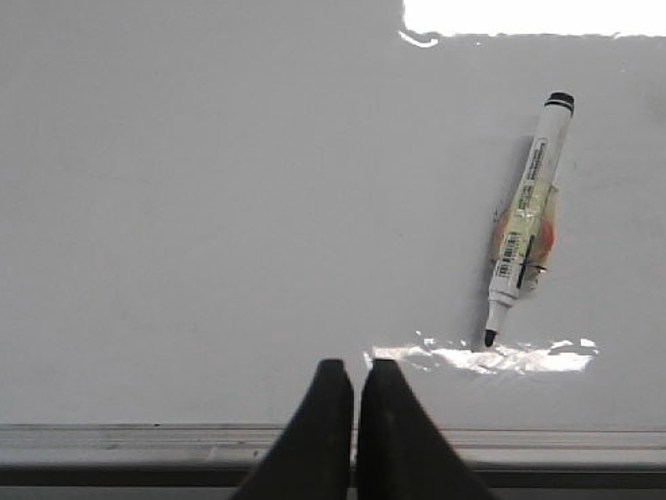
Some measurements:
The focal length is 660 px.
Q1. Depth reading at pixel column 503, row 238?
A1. 33.1cm

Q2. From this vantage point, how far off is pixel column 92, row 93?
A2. 36.9cm

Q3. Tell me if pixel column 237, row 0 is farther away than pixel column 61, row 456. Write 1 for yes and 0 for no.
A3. 1

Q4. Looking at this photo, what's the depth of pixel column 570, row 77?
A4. 37.4cm

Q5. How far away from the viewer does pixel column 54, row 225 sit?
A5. 35.0cm

